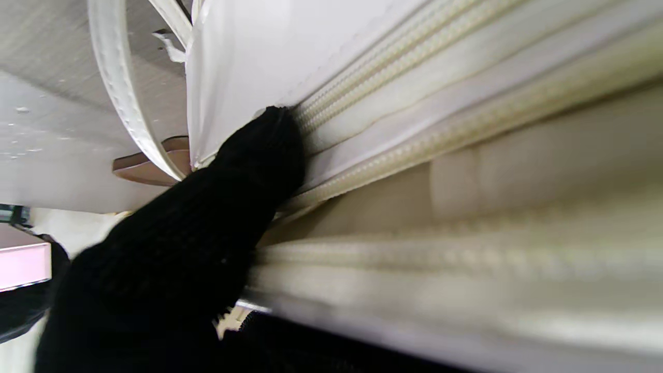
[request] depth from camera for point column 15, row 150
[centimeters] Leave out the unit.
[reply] 35.4
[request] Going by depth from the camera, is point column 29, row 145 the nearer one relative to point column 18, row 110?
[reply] no
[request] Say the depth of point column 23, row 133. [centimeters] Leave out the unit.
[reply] 30.4
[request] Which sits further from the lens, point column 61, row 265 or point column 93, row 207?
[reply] point column 93, row 207
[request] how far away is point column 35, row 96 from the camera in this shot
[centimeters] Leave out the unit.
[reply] 22.7
